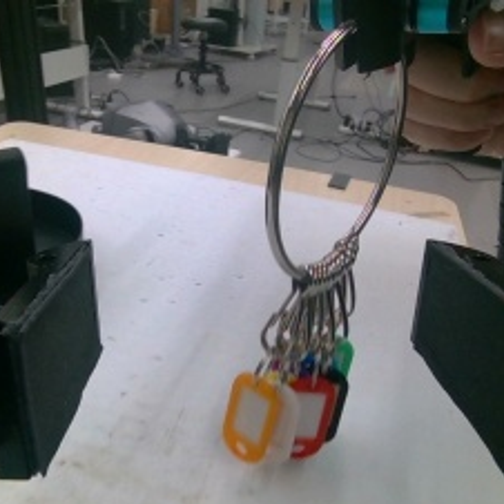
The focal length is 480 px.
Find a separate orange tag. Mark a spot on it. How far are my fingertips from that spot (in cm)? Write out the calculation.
Where the fingertips would meet: pixel (258, 294), depth ≈ 11.2 cm
Separate orange tag: pixel (255, 406), depth ≈ 19.8 cm
Forward = object depth - fingertip depth = 19.8 - 11.2 = 8.6 cm
Right of the fingertips ≈ 0.7 cm
Down from the fingertips ≈ 5.1 cm
Straight-line distance = √(forward² + right² + down²) = √(8.6² + 0.7² + 5.1²) = 10.0 cm
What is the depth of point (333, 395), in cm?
20.5
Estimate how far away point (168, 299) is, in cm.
32.7
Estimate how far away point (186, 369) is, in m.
0.273
